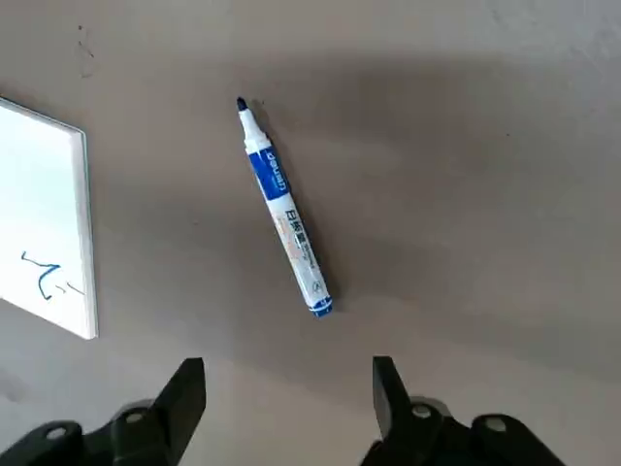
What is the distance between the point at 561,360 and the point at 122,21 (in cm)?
31.4

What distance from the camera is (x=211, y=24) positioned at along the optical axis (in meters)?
0.201

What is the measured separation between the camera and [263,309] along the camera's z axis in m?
0.269

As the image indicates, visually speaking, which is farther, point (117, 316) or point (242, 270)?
point (117, 316)

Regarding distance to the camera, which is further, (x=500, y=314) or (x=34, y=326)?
(x=34, y=326)

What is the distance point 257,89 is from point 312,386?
210 mm

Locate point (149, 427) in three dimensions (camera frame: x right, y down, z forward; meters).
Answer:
(-0.043, 0.051, 0.099)

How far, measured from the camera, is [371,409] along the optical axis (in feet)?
0.875

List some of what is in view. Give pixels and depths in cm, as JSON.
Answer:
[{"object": "marker", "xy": [285, 218], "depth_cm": 21.3}]

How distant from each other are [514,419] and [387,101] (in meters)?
0.143

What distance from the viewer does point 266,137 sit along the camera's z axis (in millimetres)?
206

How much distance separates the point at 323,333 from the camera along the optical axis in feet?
0.842

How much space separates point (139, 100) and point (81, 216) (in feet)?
0.386

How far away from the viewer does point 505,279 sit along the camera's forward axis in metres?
0.194

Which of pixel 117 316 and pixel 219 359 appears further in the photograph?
pixel 117 316

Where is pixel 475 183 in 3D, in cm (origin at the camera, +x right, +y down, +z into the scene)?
(8.0, -2.5, 18.2)

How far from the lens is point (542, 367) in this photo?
0.205 metres

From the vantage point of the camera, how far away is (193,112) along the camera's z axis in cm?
22.7
